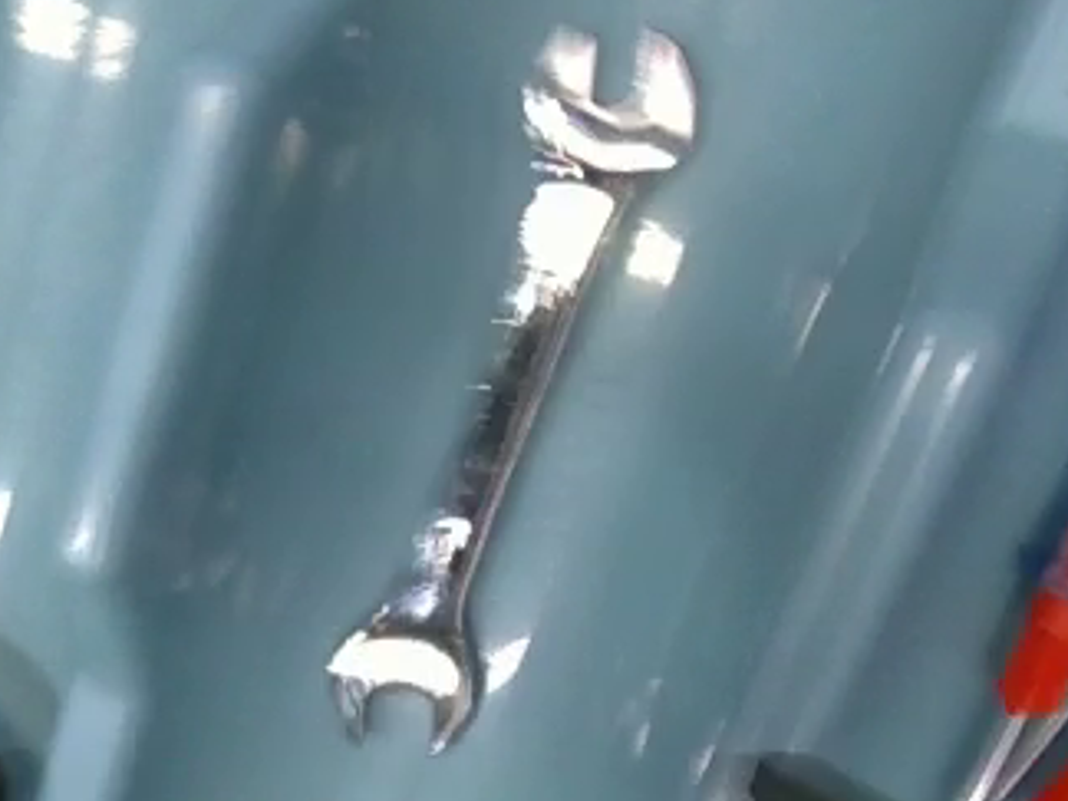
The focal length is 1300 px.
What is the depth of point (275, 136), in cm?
21.7
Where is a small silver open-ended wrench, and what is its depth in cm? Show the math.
Position in the image: (594, 153)
Edges: (412, 690), (611, 106)
Size in the image = √((611 − 412)² + (690 − 106)²) = 617 px
Actual size ≈ 12.9 cm
Distance = focal length × actual size ÷ size in the image = 1300 × 12.9 ÷ 617 = 27.2 cm
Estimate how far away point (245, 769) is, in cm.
30.0
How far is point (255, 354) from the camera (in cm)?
24.2
